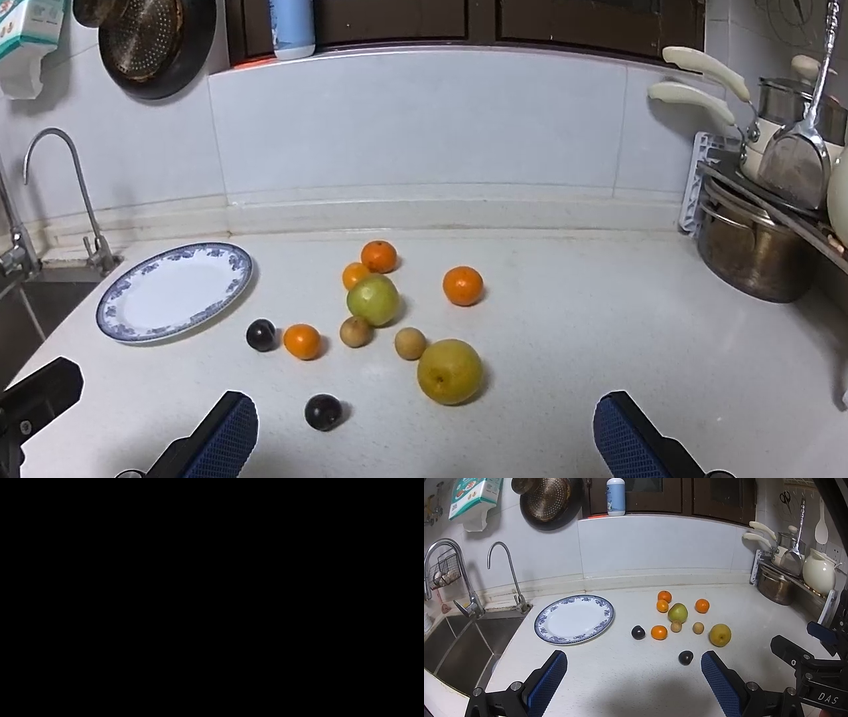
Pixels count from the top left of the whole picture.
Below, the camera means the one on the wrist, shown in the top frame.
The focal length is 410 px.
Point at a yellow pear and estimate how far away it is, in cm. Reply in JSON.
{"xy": [448, 371], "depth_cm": 28.5}
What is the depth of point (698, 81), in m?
0.456
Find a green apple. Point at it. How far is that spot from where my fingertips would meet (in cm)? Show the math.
Where the fingertips would meet: pixel (429, 385), depth ≈ 12.9 cm
Green apple: pixel (374, 300), depth ≈ 36.8 cm
Ahead = object depth − fingertip depth = 36.8 − 12.9 = 23.9 cm
Right of the fingertips ≈ -4.8 cm
Down from the fingertips ≈ -1.0 cm
Straight-line distance = √(ahead² + right² + down²) = √(23.9² + (-4.8)² + (-1.0)²) = 24.4 cm
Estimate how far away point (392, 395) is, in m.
0.316
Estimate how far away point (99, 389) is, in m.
0.294
